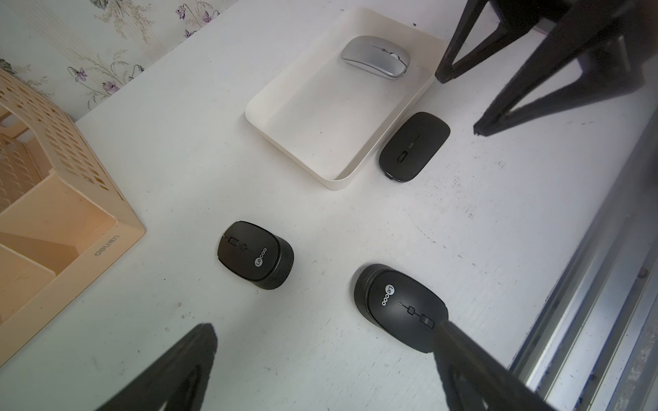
Question: Before I do anything, I need to know how wide the silver mouse at pixel (375, 56) is. Answer in inches.
Answer: approx. 2.5 in

Question: The rounded black mouse at pixel (399, 305) and the silver mouse at pixel (375, 56): which is further from the camera?
Answer: the silver mouse

